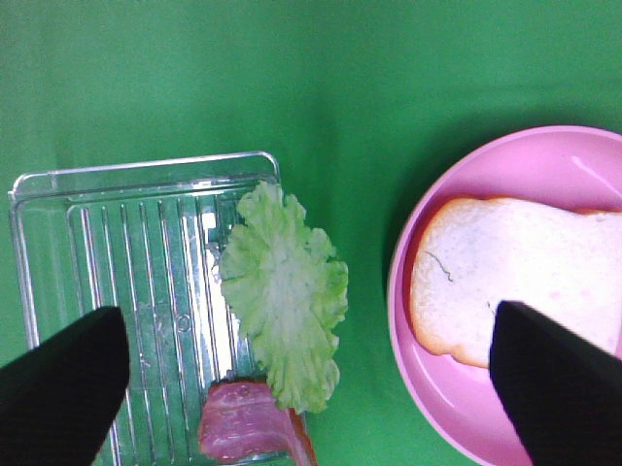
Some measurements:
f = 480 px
> nearer the camera? the spot at column 301, row 396 or the spot at column 204, row 126
The spot at column 301, row 396
> What distance separates the spot at column 434, row 225 from the camera? In cm, please.
28.1 centimetres
> Work out how far the spot at column 146, row 362 is from the camera's viewpoint. In cm, please.
29.6 centimetres
> Please report the distance between the lens and the spot at column 285, row 391. In cm, please.
25.3 centimetres
> Which of the two, the spot at column 295, row 343 or the spot at column 173, row 283, is further from the camera?
The spot at column 173, row 283
> how far is it the spot at column 204, row 126 to the spot at column 301, row 396
In cm, please.
16.4 centimetres
